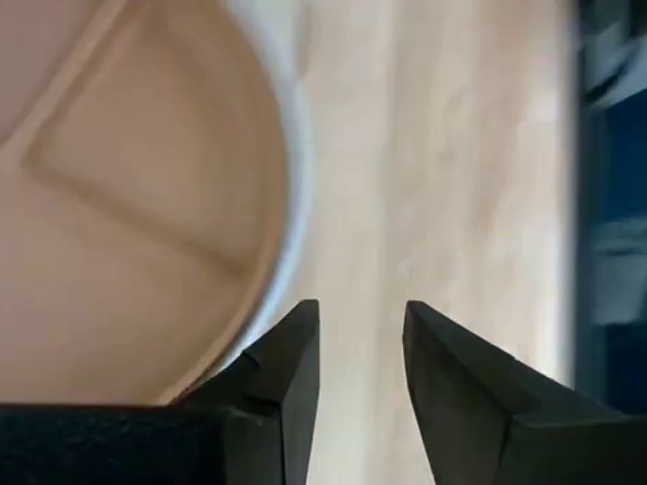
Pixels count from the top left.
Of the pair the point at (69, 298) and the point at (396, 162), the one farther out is the point at (396, 162).
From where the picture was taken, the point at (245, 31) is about 19 cm away.
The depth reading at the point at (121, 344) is 16 cm.
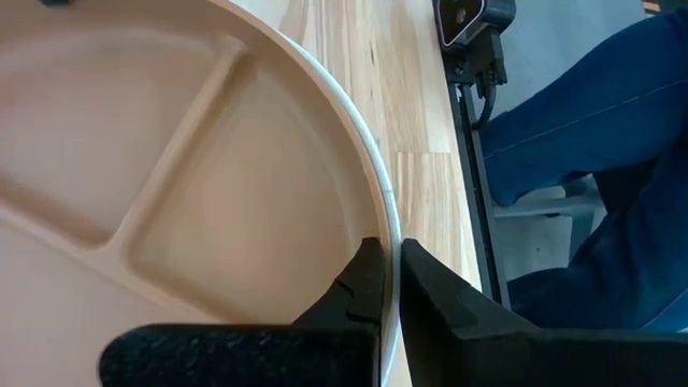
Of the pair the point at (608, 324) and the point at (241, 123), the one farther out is the point at (608, 324).
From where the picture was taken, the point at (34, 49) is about 14 cm away.
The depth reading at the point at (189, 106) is 14 cm.
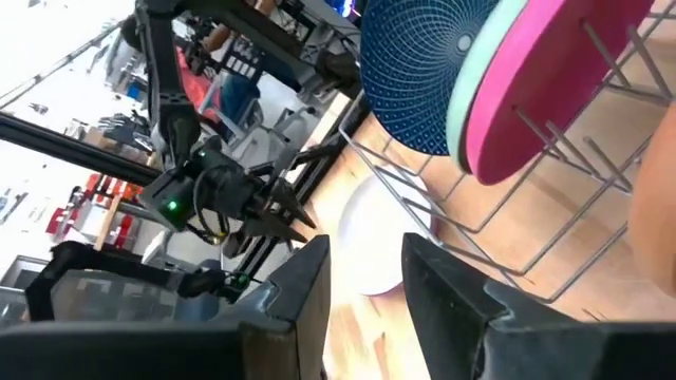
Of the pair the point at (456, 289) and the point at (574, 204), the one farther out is the point at (574, 204).
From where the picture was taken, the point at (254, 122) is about 260 cm away.
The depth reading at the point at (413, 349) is 42 cm.
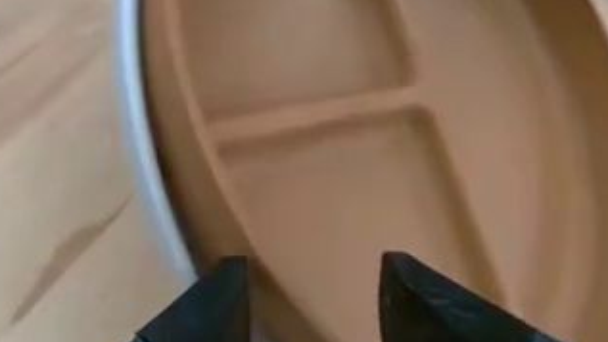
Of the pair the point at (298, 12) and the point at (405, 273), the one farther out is the point at (298, 12).
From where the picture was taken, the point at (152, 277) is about 20 cm away.
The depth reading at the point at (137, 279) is 20 cm.
